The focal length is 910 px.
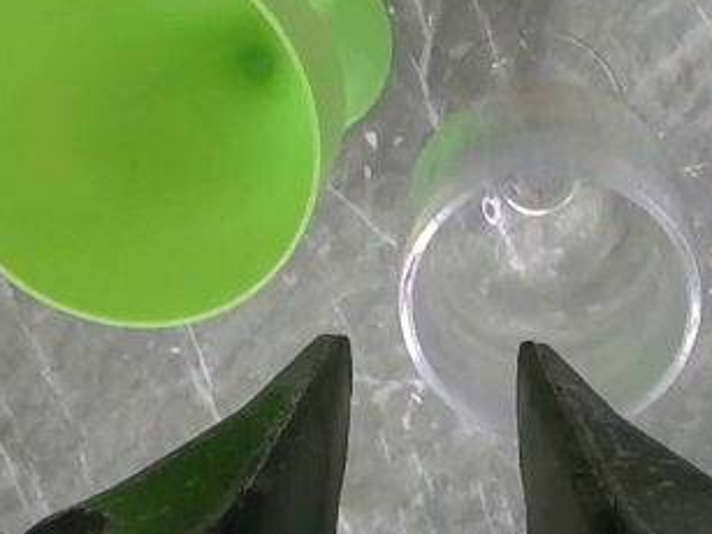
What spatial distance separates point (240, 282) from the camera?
0.202 m

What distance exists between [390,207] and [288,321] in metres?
0.066

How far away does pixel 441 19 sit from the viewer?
32.9cm

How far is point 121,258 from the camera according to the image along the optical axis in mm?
221

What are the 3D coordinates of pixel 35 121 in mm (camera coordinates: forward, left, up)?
(223, 76, 35)

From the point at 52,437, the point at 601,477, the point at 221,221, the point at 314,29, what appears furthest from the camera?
the point at 52,437

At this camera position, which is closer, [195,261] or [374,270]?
[195,261]

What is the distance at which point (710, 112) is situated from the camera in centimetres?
32.5

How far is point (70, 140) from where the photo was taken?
0.774ft

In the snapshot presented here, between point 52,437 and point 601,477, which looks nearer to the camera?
point 601,477

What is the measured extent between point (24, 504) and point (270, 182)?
0.872ft

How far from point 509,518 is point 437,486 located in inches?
1.39

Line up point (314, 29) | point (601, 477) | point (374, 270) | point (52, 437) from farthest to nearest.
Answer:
point (52, 437)
point (374, 270)
point (314, 29)
point (601, 477)

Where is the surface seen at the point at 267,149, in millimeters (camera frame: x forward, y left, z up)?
(270, 25, 35)

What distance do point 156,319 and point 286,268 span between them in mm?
173

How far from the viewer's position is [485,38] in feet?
1.080

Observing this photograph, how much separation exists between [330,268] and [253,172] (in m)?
0.116

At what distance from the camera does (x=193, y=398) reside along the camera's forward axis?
402mm

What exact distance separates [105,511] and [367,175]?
0.279m

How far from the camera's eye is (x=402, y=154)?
35.0cm

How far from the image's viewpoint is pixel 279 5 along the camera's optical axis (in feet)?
0.615

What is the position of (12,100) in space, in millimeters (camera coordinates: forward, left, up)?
(215, 79, 38)

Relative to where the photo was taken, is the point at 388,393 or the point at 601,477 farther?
the point at 388,393
